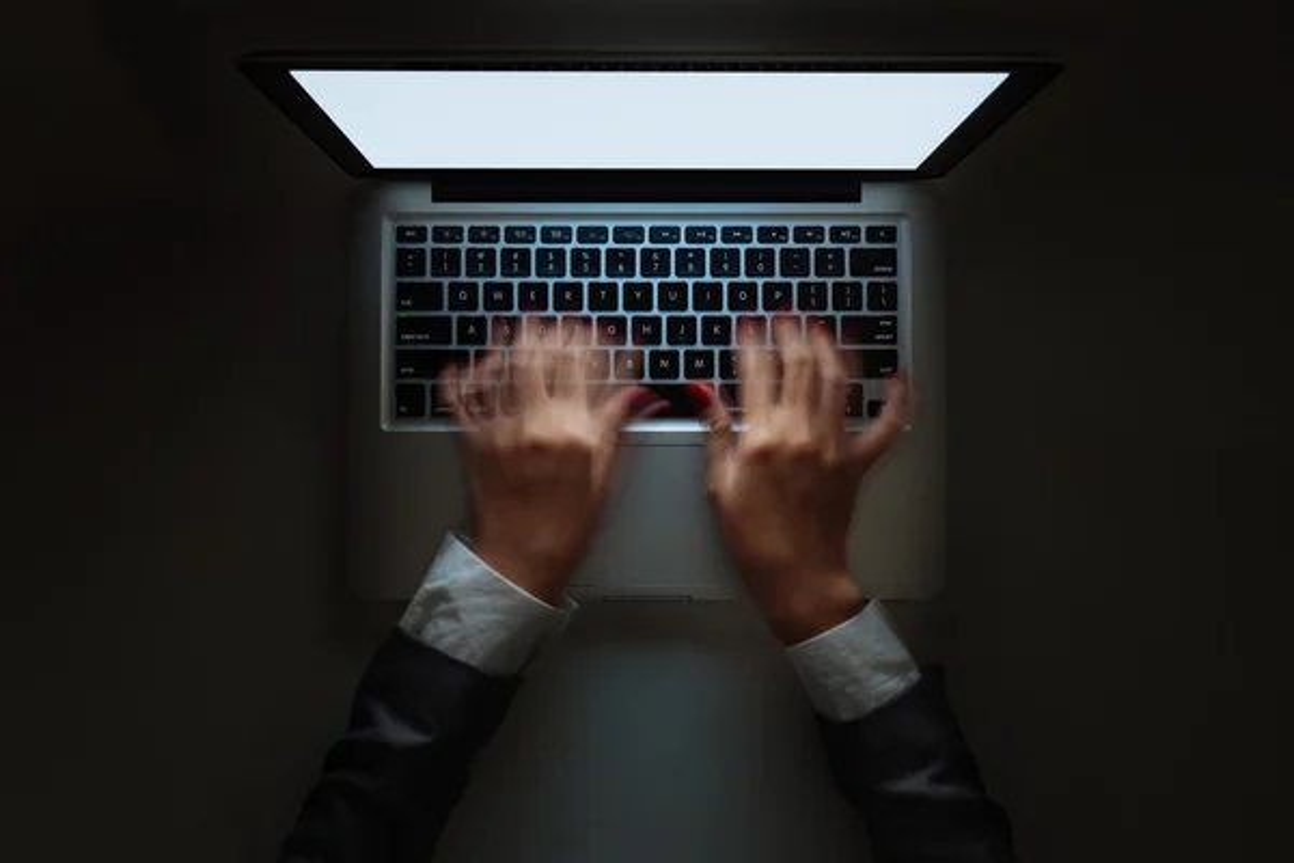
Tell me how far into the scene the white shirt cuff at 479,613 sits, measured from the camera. 623 mm
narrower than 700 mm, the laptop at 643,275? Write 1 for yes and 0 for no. 1
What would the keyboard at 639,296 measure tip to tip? 257 mm
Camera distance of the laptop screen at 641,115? 613 mm
